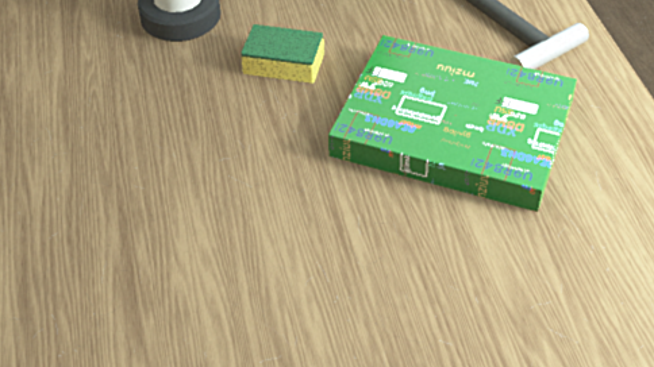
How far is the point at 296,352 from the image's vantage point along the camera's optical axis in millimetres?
971

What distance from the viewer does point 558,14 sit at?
1.314m

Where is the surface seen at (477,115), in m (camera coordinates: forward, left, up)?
(1.135, -0.173, 0.078)

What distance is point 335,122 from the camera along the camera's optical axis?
44.56 inches

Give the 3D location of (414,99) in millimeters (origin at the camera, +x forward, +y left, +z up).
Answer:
(1155, -102, 99)

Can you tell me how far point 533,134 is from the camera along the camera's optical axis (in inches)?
43.80

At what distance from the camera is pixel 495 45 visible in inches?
50.14

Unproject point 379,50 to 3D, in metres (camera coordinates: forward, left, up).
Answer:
(1.215, -0.064, 0.164)

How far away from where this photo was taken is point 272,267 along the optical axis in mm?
1040

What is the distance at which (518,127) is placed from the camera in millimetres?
1120

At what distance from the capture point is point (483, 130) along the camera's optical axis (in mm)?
1118

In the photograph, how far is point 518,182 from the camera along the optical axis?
1064 millimetres
